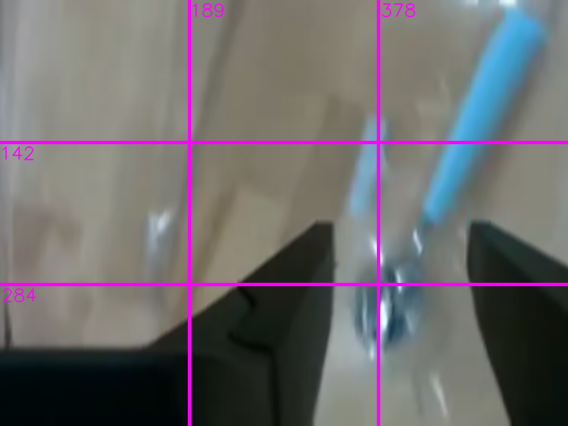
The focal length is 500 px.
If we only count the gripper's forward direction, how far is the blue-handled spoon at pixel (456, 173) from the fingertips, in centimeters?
10.4

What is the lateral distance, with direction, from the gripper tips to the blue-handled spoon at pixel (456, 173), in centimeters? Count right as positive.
3.1

